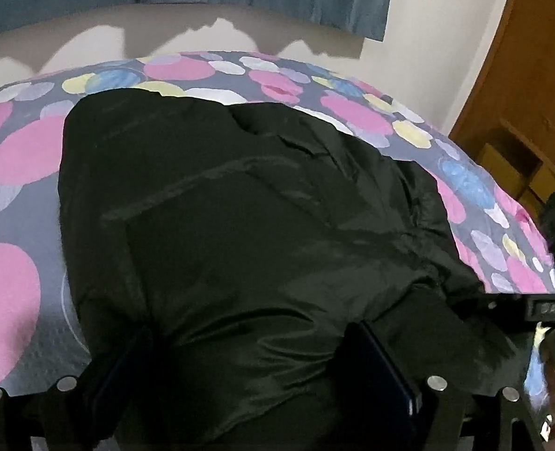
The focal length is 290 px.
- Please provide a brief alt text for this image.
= Black padded fabric item on polka-dot bedding
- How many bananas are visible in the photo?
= None are visible
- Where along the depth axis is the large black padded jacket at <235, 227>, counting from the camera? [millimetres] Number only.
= 124
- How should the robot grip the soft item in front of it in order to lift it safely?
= It should pinch a fold of the fabric firmly and lift slowly so that the material does not snag or tear.
